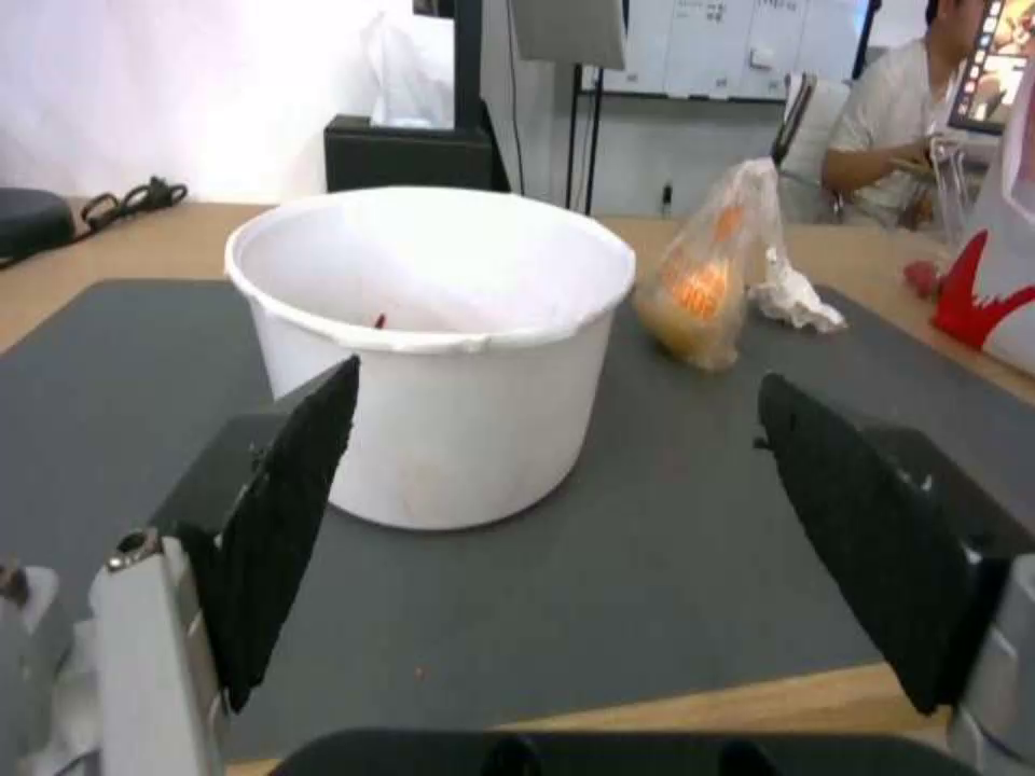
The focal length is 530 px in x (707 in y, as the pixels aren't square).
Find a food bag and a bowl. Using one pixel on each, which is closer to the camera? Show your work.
Food bag: at (705, 286), depth ≈ 41.4 cm
Bowl: at (432, 344), depth ≈ 22.4 cm
Compare the depths: 22.4 < 41.4
Closer to the camera: bowl
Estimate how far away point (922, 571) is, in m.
0.083
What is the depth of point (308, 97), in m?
0.710
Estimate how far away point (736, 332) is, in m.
0.434
